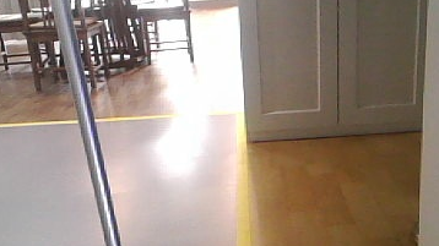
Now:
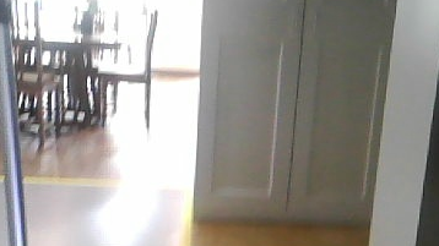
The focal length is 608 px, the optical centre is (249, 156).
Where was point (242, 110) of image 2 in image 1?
[283, 30]
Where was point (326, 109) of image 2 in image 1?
[368, 18]
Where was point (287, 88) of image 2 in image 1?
[327, 2]
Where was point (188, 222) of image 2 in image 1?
[242, 143]
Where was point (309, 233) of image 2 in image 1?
[361, 144]
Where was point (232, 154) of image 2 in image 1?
[278, 75]
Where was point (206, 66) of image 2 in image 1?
out of view
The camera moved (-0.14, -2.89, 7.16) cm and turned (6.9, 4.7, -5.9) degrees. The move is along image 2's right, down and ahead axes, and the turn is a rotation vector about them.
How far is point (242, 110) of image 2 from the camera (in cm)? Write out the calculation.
Same point in image 1: (283, 30)
Lens distortion: small
With the camera's turn undone = (283, 30) rotated by (-6.9, -4.7, 5.9) degrees = (242, 106)
Disparity in y = 106 - 110 = -4 px, too small to triangulate
Depth by eye ≈ 297.6 cm
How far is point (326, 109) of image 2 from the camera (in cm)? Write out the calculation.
Same point in image 1: (368, 18)
Lens distortion: small
With the camera's turn undone = (368, 18) rotated by (-6.9, -4.7, 5.9) degrees = (325, 104)
Disparity in y = 104 - 109 = -5 px, too small to triangulate
Depth by eye ≈ 298.8 cm
